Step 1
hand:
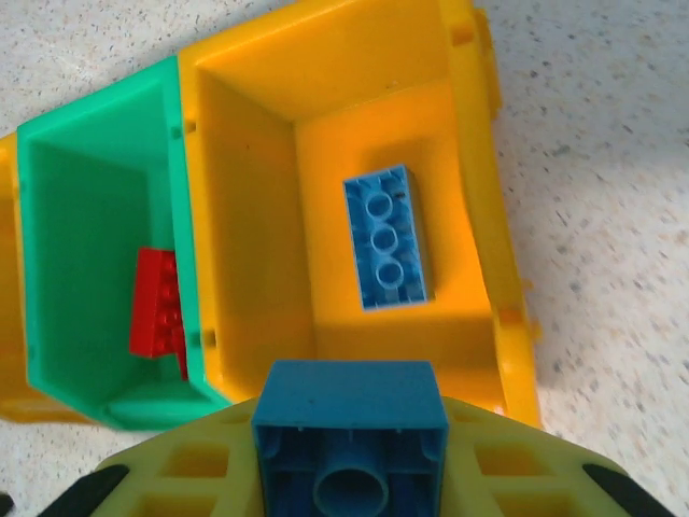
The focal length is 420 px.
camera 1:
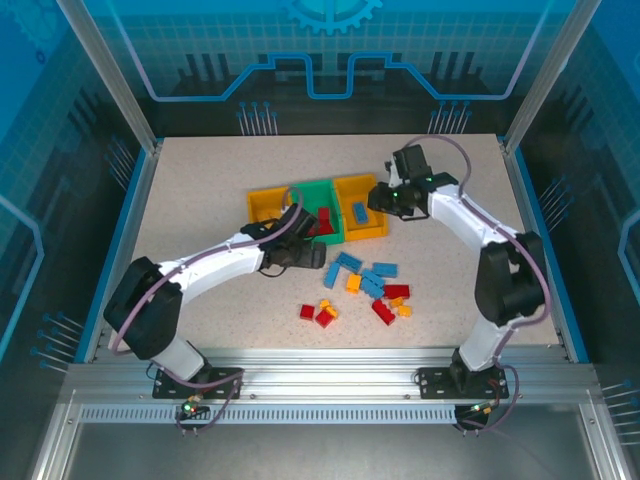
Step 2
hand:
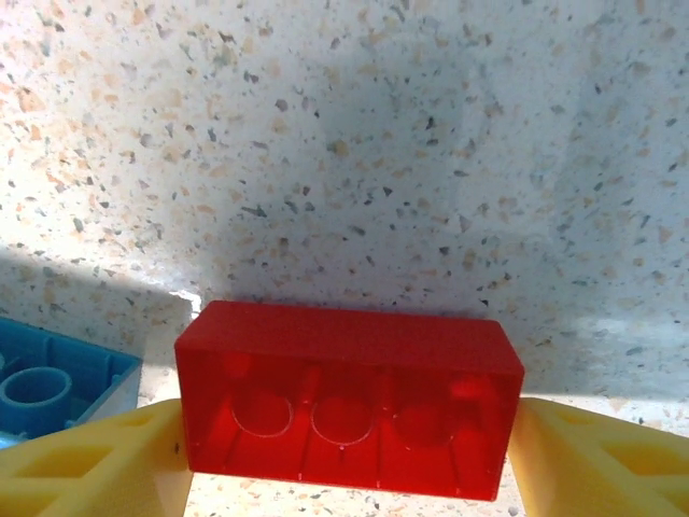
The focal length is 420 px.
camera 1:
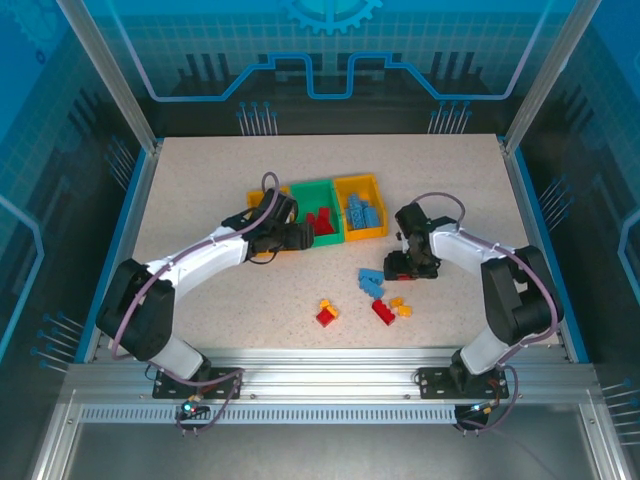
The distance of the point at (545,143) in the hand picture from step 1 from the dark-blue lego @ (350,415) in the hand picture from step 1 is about 17.2 centimeters.
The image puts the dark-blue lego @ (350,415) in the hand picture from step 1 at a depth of 6.7 centimeters.
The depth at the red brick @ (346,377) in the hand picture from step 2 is 8.1 centimeters.
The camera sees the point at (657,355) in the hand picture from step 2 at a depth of 9.5 centimeters.
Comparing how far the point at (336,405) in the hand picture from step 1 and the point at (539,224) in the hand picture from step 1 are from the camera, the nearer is the point at (336,405) in the hand picture from step 1.
